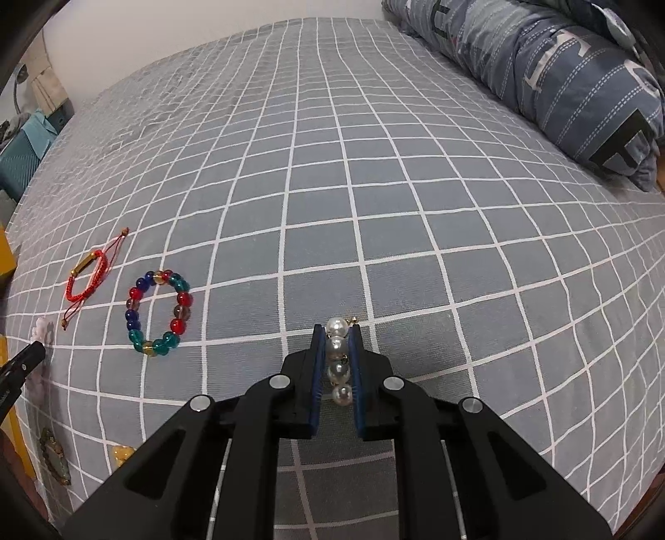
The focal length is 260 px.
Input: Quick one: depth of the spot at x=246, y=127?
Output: 26.9 centimetres
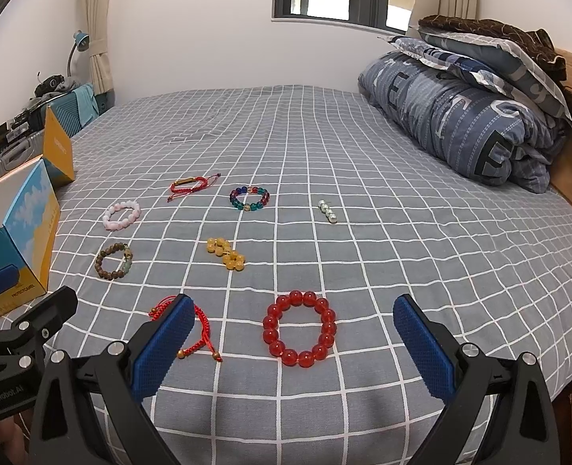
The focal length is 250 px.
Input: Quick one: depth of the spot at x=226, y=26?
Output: 86.3 centimetres
